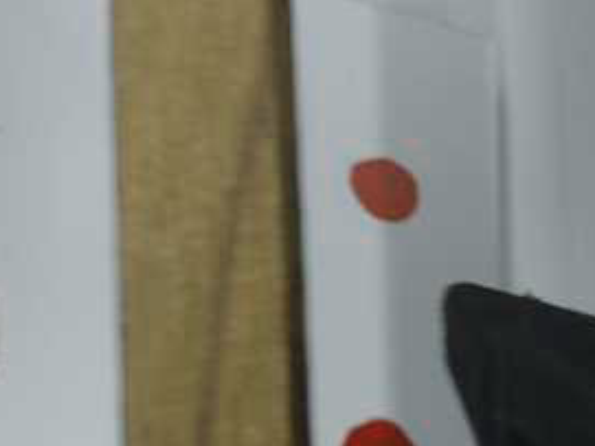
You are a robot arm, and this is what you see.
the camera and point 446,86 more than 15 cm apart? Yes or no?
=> yes
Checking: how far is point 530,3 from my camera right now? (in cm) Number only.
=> 37.2
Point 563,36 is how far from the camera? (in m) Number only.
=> 0.371
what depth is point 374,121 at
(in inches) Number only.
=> 12.6
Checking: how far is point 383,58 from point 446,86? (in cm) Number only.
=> 1.7
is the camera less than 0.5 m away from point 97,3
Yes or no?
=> yes
